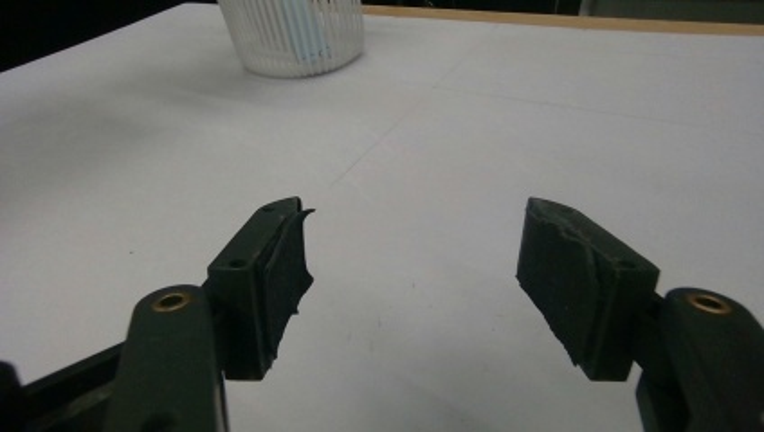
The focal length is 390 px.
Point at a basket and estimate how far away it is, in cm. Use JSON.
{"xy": [294, 42], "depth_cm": 31.6}
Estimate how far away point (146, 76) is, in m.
0.398
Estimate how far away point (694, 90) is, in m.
0.257
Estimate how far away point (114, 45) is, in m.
0.488
